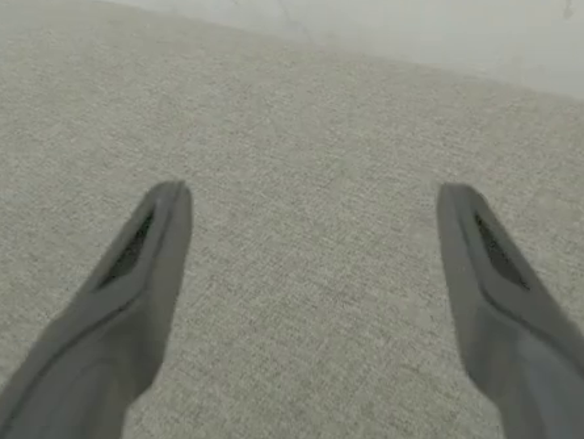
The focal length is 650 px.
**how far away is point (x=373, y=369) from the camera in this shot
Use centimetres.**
Looks like 19.9 cm.

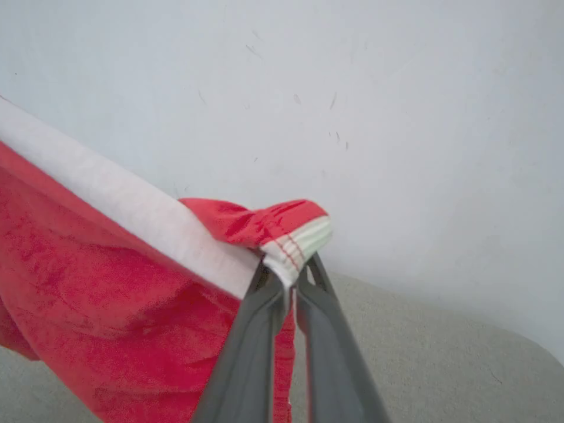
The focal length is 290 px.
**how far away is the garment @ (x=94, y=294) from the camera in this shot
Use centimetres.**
Looks like 16.6 cm.

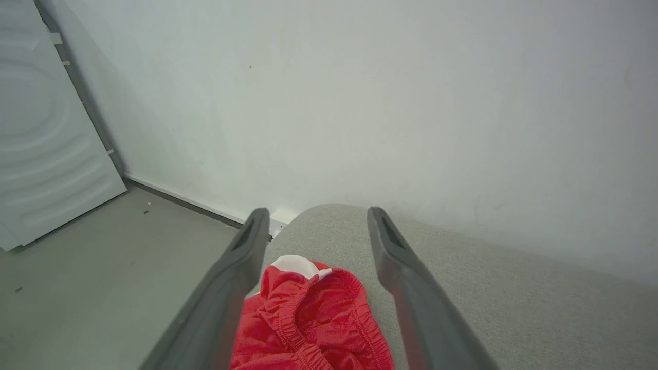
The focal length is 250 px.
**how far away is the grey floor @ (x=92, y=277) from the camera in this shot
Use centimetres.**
Looks like 82.0 cm.

